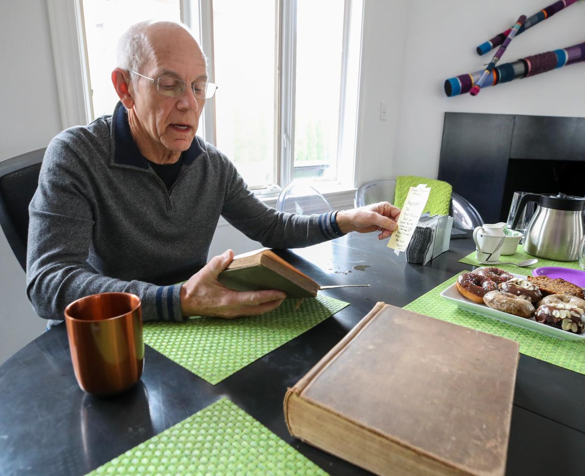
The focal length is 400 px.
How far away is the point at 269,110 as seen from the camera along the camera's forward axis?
2.54m

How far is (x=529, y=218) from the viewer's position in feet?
4.80

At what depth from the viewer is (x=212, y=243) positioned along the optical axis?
224 centimetres

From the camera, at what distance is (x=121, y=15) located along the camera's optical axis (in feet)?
6.02

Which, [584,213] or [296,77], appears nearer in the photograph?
[584,213]

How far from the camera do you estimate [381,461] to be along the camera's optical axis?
44cm

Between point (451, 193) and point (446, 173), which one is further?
point (446, 173)

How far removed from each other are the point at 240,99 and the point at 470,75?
165cm

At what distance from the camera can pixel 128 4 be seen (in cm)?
185

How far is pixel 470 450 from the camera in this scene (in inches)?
16.2

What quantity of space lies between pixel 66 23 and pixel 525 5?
2700 mm

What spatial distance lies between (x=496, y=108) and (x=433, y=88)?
49 cm

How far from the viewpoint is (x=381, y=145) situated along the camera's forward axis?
10.5 ft

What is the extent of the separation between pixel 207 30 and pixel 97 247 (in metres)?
1.40

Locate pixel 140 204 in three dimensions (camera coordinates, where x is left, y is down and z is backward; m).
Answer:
(0.42, -0.09, -1.12)

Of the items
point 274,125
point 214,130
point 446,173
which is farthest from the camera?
point 446,173

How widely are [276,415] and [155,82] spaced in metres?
0.89

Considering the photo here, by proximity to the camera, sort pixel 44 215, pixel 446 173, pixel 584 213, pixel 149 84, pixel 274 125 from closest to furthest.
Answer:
1. pixel 44 215
2. pixel 149 84
3. pixel 584 213
4. pixel 274 125
5. pixel 446 173

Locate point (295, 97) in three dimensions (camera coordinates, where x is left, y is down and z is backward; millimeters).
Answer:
(-17, -901, -2588)

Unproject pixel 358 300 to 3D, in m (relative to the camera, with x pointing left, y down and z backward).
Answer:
(-0.15, 0.14, -0.92)

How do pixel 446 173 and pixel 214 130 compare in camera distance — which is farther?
pixel 446 173

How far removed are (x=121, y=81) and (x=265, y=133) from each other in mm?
1498

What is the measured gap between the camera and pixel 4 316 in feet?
5.15
